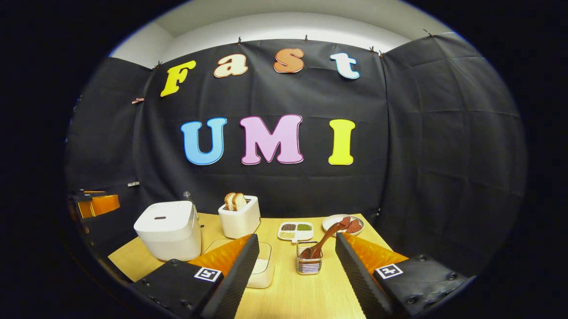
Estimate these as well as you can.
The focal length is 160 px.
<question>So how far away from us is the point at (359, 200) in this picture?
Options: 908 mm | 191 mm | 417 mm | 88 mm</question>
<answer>908 mm</answer>
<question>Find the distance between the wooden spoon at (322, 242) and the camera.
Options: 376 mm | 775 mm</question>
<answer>376 mm</answer>
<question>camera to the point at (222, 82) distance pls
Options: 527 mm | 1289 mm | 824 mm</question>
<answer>824 mm</answer>
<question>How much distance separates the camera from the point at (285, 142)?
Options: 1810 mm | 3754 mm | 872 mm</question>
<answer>872 mm</answer>
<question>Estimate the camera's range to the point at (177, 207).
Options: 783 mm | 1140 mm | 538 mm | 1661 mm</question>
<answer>538 mm</answer>
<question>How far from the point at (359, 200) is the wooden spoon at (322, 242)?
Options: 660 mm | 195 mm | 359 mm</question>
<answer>660 mm</answer>
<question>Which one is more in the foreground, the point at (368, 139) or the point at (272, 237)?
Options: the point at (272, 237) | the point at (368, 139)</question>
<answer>the point at (272, 237)</answer>
